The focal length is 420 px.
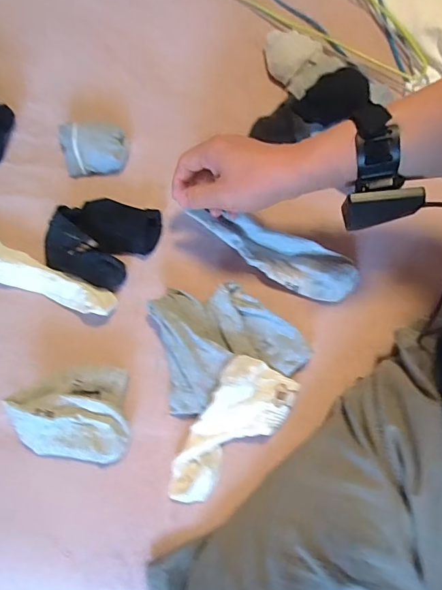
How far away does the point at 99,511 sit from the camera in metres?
0.433

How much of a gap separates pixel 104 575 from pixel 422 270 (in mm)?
534

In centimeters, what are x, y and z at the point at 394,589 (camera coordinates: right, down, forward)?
(15.5, 26.2, 36.3)

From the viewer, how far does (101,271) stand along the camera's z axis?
0.501 meters

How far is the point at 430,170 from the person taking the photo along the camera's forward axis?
0.408 metres

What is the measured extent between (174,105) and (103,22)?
0.625ft

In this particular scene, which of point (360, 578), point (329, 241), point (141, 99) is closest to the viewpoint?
point (360, 578)

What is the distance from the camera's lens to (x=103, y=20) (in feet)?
2.236

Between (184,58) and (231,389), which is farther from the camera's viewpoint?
(184,58)

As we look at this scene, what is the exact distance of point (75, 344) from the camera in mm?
490

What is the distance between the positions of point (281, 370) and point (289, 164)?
0.223 metres

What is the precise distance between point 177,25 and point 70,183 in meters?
0.323

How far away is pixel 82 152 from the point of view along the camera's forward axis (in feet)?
1.822

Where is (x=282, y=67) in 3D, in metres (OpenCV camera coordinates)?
(0.089, -0.328, 0.644)

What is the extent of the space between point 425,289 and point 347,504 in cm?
31.5

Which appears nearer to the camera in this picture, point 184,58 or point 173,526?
point 173,526

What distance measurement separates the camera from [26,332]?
0.493m

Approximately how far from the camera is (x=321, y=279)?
0.514 metres

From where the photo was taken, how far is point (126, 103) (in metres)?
0.625

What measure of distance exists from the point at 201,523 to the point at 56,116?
57.6cm

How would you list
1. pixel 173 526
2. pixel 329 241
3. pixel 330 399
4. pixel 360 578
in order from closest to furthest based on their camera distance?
pixel 360 578 → pixel 173 526 → pixel 330 399 → pixel 329 241

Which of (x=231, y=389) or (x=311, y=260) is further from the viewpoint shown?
(x=311, y=260)

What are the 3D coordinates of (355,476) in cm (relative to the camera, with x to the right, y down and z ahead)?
(12.8, 17.4, 39.7)
